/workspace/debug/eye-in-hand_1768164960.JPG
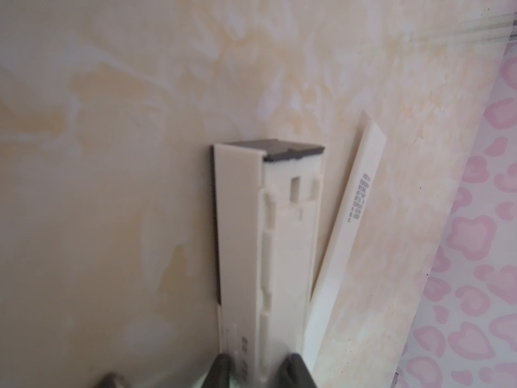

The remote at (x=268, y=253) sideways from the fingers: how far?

0.4 cm right

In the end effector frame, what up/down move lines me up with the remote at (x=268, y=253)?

5.0 cm up

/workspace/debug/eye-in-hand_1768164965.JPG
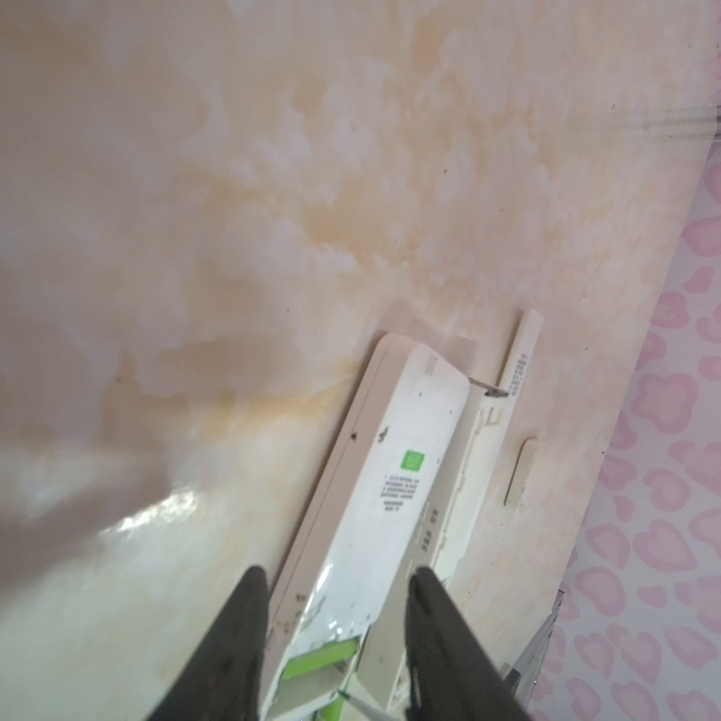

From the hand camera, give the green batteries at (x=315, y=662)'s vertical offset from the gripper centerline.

7.1 cm down

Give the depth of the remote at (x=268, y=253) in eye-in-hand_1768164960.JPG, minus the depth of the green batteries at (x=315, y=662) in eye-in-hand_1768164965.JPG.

-7.8 cm

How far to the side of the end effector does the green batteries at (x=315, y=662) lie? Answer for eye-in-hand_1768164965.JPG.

0.7 cm left

